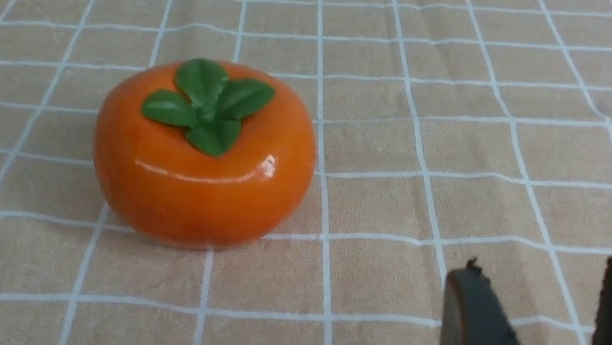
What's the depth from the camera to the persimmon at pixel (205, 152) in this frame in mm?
249
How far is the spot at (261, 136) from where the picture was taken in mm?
257
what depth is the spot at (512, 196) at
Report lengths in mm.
319
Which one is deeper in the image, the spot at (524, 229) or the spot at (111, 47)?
spot at (111, 47)
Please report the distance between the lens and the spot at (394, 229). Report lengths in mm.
300
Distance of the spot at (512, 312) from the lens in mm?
271
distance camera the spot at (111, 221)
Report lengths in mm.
293
